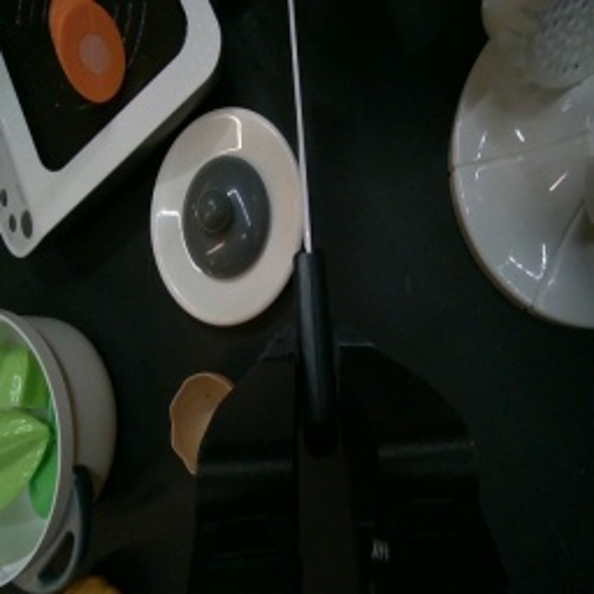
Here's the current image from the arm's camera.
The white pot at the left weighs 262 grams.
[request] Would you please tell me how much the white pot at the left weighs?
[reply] The white pot at the left weighs 262 grams.
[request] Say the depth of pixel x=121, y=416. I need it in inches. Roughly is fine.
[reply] about 9 in
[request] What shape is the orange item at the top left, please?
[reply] The orange item is oval.
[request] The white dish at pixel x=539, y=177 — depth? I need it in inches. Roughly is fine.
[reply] about 6 in
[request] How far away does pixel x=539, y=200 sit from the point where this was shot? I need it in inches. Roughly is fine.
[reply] about 6 in
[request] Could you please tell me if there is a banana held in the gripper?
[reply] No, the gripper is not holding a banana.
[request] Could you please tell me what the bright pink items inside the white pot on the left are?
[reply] They're green, not pink, and look leafy.
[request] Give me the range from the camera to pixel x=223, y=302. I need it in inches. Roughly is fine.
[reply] about 8 in
